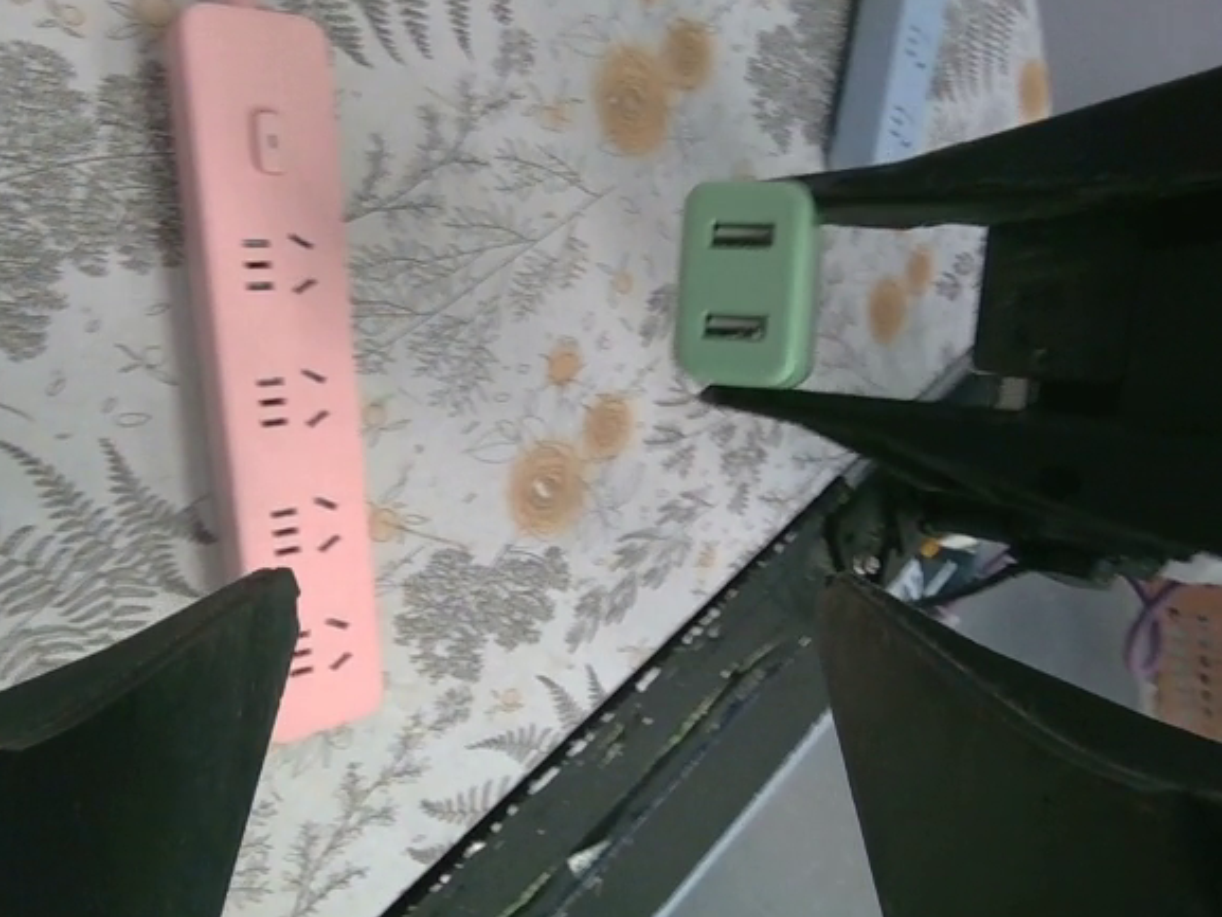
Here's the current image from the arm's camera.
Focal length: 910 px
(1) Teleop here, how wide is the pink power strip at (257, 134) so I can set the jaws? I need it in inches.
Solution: 1.8in
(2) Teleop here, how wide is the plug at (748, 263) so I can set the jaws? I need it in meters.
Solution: 0.027m
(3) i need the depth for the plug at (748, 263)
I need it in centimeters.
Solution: 18.1cm
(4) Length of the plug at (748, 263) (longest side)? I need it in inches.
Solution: 1.6in
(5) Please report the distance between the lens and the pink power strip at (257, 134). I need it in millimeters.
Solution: 269mm
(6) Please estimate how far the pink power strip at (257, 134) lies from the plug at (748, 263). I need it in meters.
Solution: 0.166m
